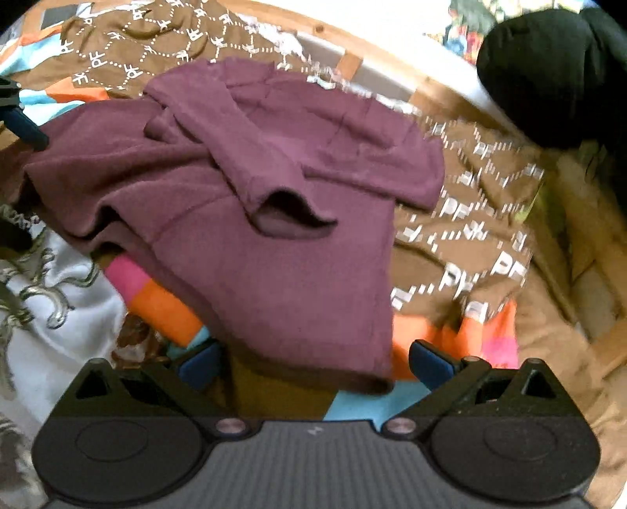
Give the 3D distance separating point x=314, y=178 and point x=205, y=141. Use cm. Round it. The distance is about 11 centimetres.
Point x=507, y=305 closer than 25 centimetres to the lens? yes
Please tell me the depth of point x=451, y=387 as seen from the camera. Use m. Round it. It's roughly 0.07 metres from the lens.
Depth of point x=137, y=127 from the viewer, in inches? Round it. Close to 9 inches.
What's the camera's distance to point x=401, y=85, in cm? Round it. Depth: 57 centimetres.
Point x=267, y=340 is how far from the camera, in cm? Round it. Looks like 15 centimetres.
